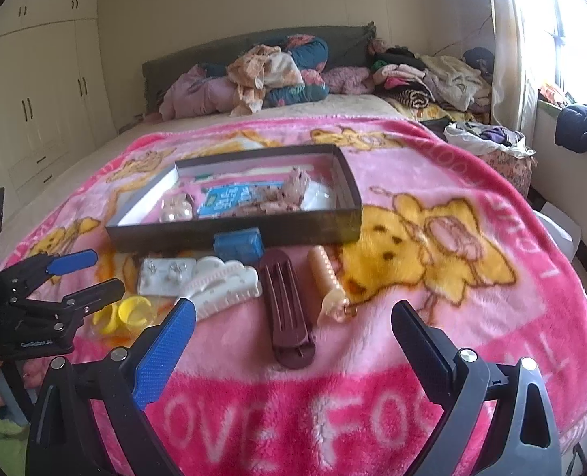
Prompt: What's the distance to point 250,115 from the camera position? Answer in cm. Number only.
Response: 102.4

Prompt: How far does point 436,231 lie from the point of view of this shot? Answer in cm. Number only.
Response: 25.2

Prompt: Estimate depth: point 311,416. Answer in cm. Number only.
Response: 12.6

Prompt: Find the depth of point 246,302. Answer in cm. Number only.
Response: 20.8

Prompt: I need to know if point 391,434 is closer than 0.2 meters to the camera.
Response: yes

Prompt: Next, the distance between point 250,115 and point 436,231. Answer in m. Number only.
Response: 1.014

